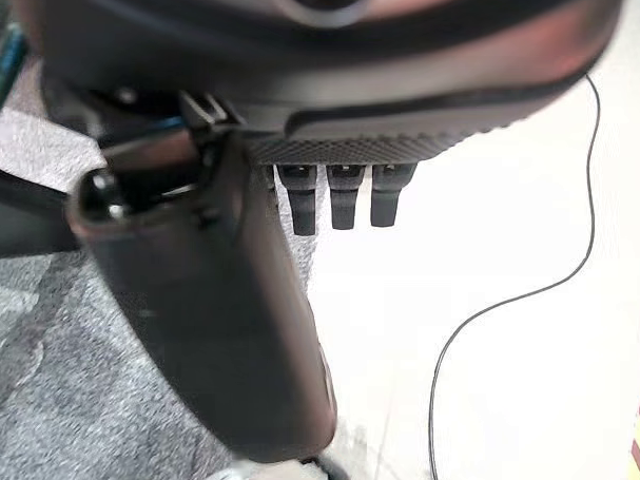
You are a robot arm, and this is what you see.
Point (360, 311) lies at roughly 19 inches from the camera.
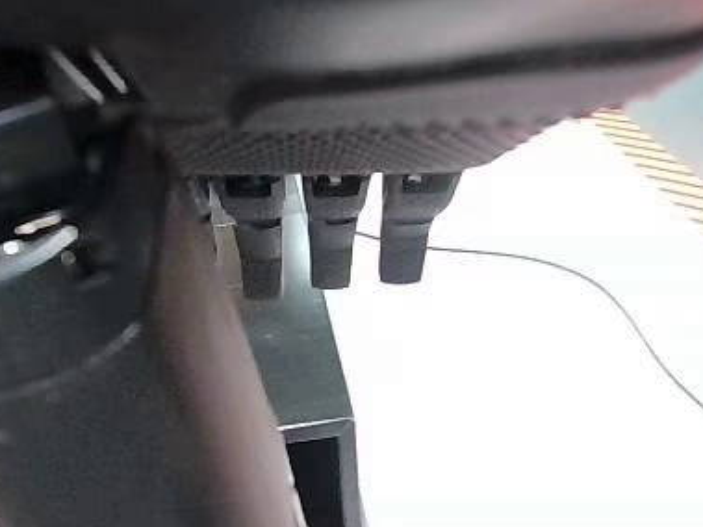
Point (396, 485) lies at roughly 24 inches from the camera.
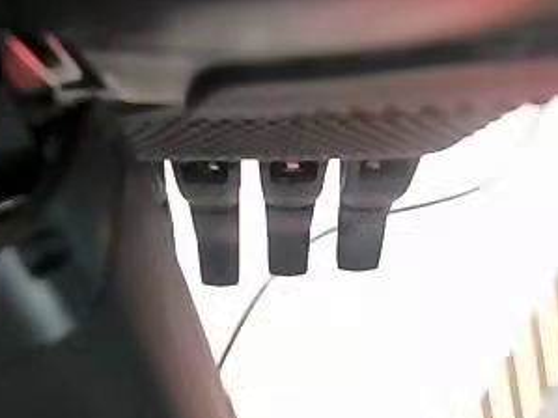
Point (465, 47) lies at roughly 2 inches from the camera.
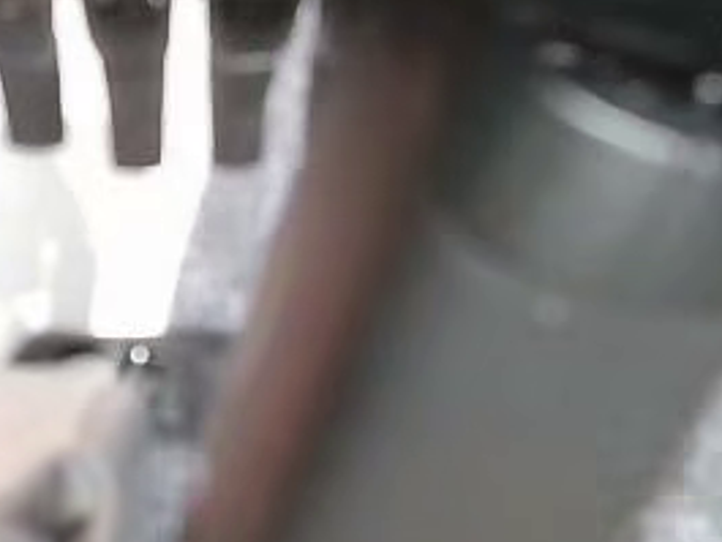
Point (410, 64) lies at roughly 2 inches from the camera.
